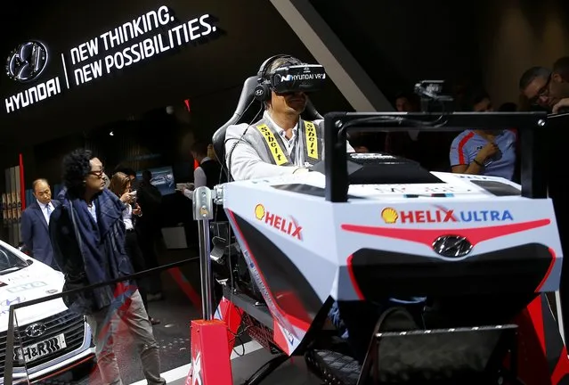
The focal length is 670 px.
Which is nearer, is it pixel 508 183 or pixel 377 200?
pixel 377 200

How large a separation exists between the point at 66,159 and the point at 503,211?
3570 mm

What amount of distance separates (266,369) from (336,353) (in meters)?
0.80

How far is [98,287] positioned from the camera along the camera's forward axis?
324 cm

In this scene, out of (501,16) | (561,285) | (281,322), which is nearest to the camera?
(281,322)

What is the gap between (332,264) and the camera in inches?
65.2

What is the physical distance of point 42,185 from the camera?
545 centimetres

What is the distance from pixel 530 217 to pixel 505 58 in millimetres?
2470

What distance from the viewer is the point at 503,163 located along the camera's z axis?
362 centimetres

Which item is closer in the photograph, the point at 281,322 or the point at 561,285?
the point at 281,322

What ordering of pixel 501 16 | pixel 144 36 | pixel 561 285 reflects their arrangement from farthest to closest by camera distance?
pixel 144 36 → pixel 501 16 → pixel 561 285

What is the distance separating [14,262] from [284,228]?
3.38 metres

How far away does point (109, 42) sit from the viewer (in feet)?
18.3

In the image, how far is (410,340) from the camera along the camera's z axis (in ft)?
5.73

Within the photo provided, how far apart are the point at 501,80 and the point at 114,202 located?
254cm

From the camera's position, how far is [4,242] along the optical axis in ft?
16.4

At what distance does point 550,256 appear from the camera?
69.2 inches

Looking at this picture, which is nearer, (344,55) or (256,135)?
(256,135)

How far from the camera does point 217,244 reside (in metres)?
2.85

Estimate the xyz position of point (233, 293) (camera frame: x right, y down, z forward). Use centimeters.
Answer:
(-21, 41, 273)

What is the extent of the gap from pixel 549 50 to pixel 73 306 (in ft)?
9.56

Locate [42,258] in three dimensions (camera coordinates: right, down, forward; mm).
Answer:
(-1812, 496, 5043)

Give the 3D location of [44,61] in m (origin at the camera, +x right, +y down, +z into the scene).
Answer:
(-2.11, -1.14, 5.90)
